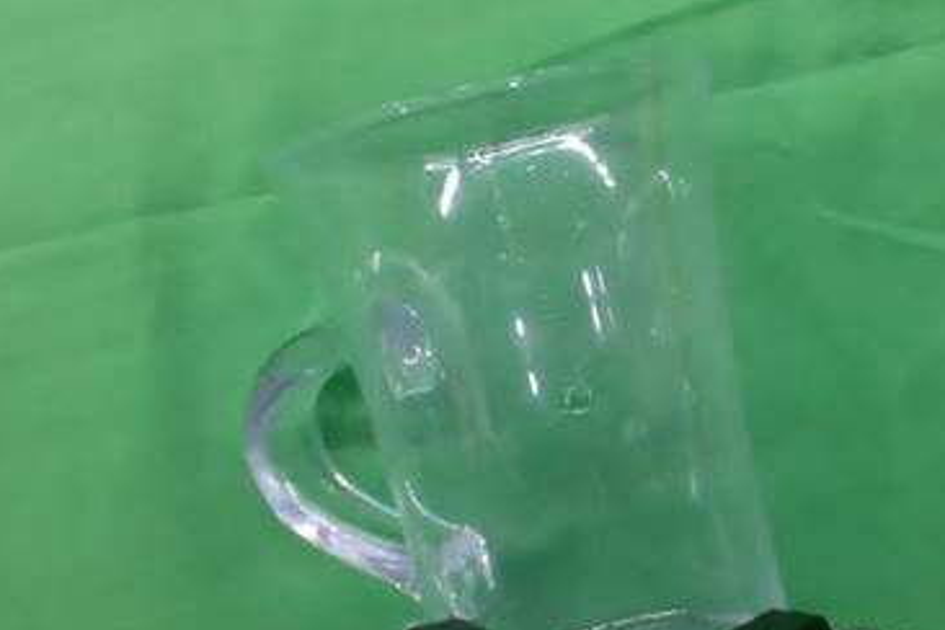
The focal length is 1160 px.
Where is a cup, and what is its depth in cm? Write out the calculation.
Location: (502, 202)
Endpoints: (248, 421), (729, 350)
Apparent span = sqrt((729 - 248)^2 + (421 - 350)^2) = 486 px
Real span: about 11.0 cm
Depth = focal length * real span / apparent span = 1160 * 11.0 / 486 = 26.3 cm
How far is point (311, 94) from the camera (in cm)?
27.6
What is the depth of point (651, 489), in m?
0.241
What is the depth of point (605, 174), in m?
0.242
